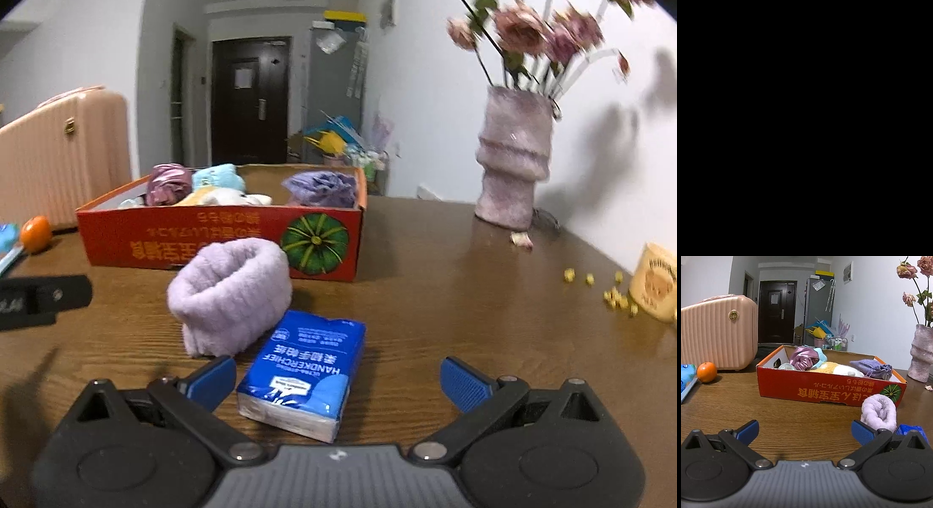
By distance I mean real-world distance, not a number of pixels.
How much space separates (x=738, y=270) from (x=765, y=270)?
6.039ft

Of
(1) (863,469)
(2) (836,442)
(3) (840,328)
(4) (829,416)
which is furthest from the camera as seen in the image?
(3) (840,328)

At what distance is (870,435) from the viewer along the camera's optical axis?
0.320 ft

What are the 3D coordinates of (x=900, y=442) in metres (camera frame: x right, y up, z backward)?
(0.065, -0.042, -0.079)

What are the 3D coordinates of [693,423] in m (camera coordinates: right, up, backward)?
(-0.212, -0.075, -0.200)

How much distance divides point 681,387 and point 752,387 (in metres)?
0.18

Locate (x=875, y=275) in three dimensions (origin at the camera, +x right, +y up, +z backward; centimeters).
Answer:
(70.0, 108.2, -105.2)

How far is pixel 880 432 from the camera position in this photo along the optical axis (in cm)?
9.3

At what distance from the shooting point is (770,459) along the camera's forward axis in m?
0.17

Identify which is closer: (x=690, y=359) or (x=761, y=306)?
(x=690, y=359)

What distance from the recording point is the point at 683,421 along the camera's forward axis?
0.640 feet

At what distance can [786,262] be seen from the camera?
3214 millimetres

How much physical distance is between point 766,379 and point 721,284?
9.005ft

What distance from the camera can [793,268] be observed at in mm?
3502

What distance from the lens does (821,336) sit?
2463 mm

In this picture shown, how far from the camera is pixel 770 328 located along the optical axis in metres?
4.37

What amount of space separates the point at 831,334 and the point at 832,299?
1.01m

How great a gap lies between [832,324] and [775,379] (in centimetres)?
276.3

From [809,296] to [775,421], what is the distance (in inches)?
114.53

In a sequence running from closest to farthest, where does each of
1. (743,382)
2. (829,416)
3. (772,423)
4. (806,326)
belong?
1. (772,423)
2. (829,416)
3. (743,382)
4. (806,326)

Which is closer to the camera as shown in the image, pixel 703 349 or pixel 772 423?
pixel 772 423

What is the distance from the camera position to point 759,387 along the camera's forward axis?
29.7 cm

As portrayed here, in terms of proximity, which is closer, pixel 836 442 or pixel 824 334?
pixel 836 442
